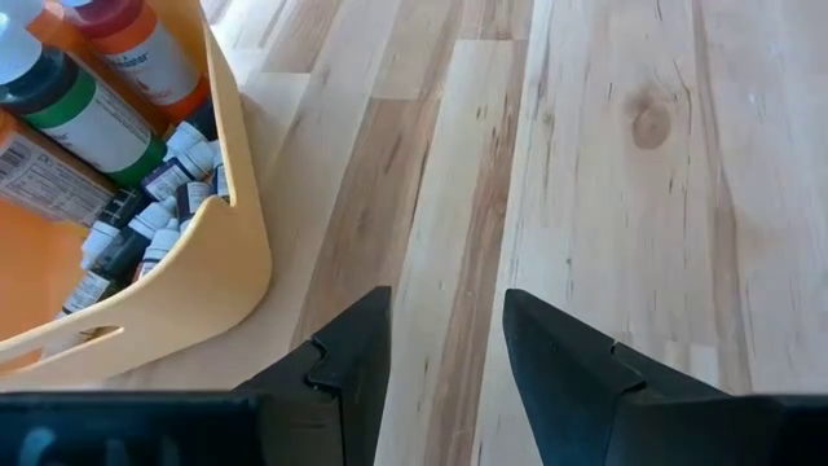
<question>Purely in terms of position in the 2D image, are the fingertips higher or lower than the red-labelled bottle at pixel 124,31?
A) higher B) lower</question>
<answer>B) lower</answer>
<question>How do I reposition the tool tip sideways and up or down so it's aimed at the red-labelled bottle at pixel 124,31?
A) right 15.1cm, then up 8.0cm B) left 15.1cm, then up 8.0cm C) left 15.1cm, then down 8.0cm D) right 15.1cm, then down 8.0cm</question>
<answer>B) left 15.1cm, then up 8.0cm</answer>
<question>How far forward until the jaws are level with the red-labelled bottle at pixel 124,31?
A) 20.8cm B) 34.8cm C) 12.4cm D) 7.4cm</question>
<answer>C) 12.4cm</answer>
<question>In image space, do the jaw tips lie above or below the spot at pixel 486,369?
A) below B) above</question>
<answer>B) above</answer>
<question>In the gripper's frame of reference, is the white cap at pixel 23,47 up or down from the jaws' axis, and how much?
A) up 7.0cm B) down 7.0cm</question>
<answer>A) up 7.0cm</answer>
